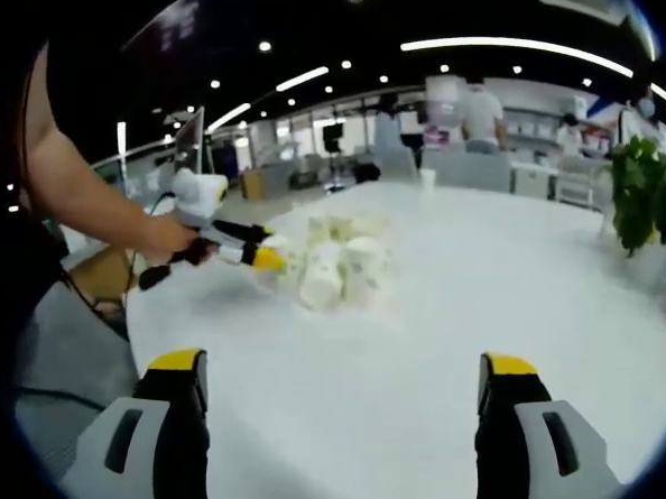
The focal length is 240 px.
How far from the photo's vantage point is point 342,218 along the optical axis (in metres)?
0.434

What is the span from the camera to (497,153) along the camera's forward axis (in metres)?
1.755

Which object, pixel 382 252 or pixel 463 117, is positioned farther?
pixel 463 117

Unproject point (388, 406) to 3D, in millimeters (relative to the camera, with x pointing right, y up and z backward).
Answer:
(49, -144, -179)

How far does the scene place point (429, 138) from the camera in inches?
105.59

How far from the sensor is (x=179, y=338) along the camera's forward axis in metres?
0.290

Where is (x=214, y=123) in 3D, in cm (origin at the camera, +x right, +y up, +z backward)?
(-279.3, 293.3, -451.8)

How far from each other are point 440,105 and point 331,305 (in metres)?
3.116

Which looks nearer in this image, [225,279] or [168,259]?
[168,259]

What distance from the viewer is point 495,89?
2.945 m

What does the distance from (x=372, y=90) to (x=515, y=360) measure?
5751 millimetres

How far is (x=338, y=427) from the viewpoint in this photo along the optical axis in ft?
0.544

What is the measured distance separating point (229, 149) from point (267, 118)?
3.741 feet

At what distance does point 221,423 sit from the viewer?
169 mm

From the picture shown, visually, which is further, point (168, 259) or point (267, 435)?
point (168, 259)

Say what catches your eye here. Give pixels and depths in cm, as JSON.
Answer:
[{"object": "paper cups", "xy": [340, 267], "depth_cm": 32.9}]

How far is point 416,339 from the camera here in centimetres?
25.1

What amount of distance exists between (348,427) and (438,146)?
3228 mm
